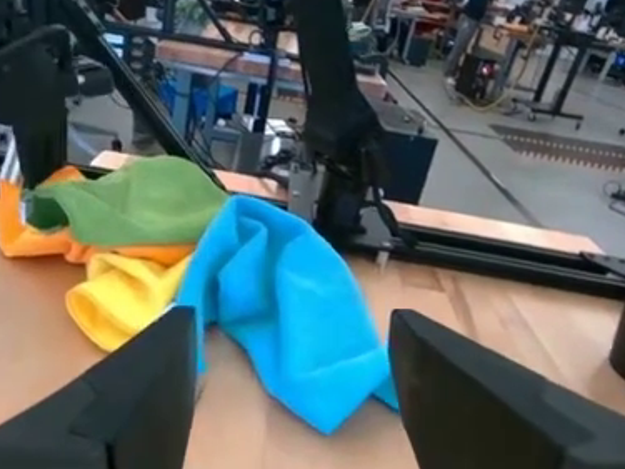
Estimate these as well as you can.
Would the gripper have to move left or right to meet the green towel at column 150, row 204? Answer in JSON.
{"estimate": "left"}
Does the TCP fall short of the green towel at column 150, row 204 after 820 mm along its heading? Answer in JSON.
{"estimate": false}
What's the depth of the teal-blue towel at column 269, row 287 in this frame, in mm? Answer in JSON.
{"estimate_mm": 479}
